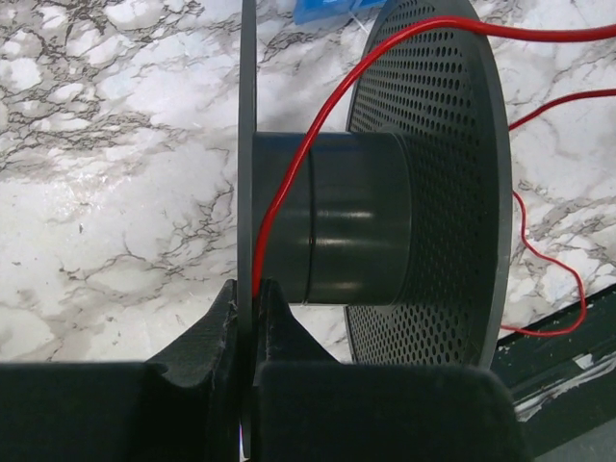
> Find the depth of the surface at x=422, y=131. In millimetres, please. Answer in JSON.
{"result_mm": 158}
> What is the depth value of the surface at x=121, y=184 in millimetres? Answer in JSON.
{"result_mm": 306}
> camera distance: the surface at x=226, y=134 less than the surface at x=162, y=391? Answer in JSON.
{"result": false}
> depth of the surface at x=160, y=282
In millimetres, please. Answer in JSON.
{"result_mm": 323}
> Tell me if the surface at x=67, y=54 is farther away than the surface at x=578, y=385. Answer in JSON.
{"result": false}
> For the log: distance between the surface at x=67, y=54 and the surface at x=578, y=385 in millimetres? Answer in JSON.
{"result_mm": 524}
